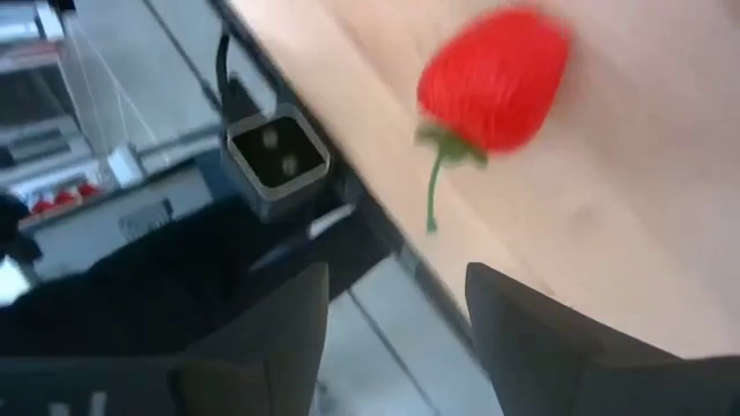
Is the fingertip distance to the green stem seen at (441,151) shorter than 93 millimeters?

yes

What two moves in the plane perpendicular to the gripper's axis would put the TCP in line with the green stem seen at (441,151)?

right by 13 millimeters, then up by 31 millimeters

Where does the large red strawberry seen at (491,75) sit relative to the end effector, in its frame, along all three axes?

right by 25 millimeters, then up by 54 millimeters, then forward by 16 millimeters

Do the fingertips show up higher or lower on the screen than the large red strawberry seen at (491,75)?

lower

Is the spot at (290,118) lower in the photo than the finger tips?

no

